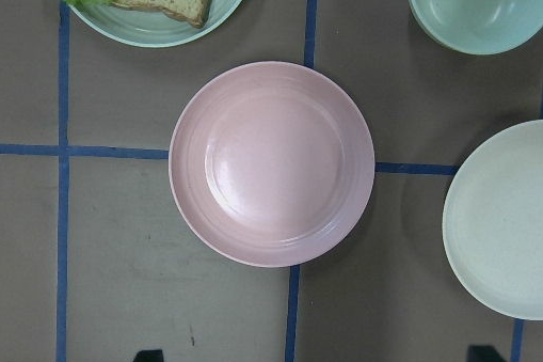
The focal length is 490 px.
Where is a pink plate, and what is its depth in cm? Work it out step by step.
Pixel: (272, 160)
Endpoints: (169, 164), (373, 164)
Size in pixels = 373 - 169 = 204 px
True size ≈ 19.9 cm
Distance from the camera = focal length * true size / size in pixels = 490 * 19.9 / 204 = 47.8 cm
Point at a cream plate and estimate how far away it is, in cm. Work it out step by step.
Pixel: (528, 222)
Endpoints: (527, 122), (527, 318)
Size in pixels = 318 - 122 = 196 px
True size ≈ 19.6 cm
Distance from the camera = focal length * true size / size in pixels = 490 * 19.6 / 196 = 49.0 cm
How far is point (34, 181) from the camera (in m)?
0.502
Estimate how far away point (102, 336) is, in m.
0.519
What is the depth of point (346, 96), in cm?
47.2
